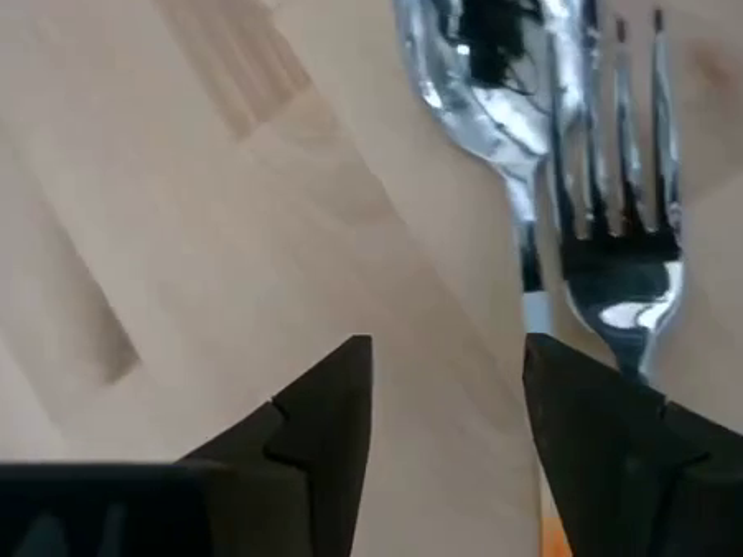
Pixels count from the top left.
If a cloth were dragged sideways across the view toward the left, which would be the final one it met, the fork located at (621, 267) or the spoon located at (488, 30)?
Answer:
the spoon
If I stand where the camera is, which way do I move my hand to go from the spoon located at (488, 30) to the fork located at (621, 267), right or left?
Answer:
right
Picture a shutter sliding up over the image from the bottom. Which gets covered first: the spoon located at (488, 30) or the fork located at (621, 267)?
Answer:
the fork
